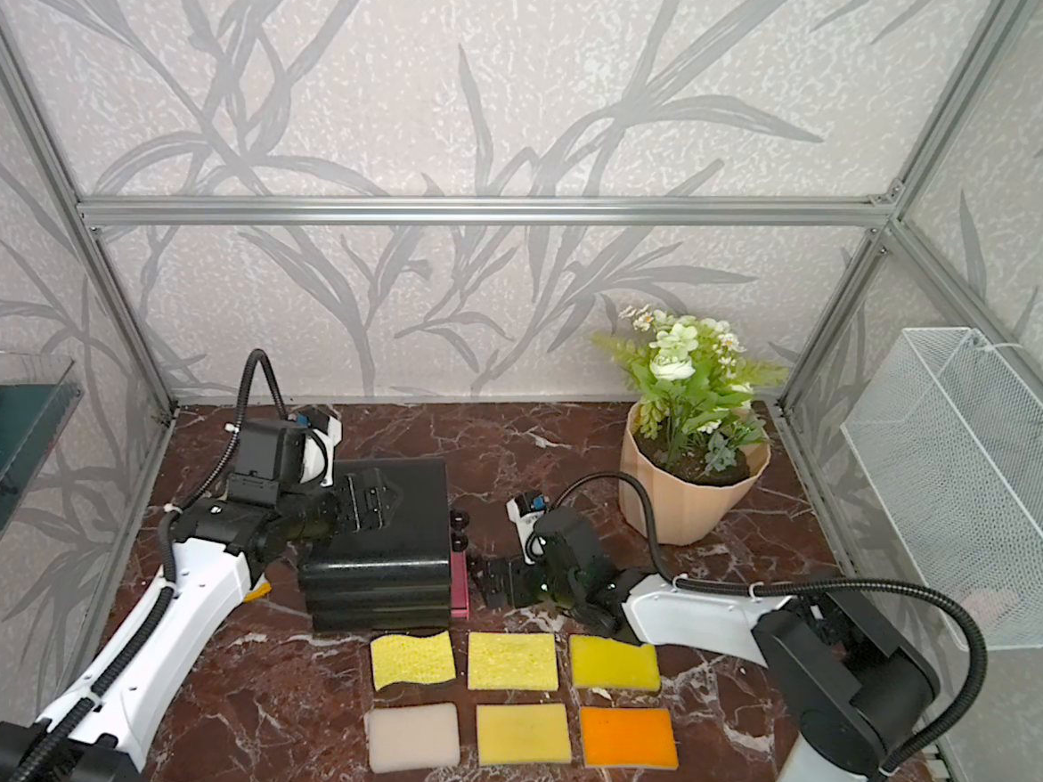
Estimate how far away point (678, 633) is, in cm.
62.8
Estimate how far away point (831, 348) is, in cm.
113.7
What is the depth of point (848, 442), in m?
0.908
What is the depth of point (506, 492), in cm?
110.1
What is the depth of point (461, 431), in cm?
119.0
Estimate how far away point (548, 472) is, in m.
1.133
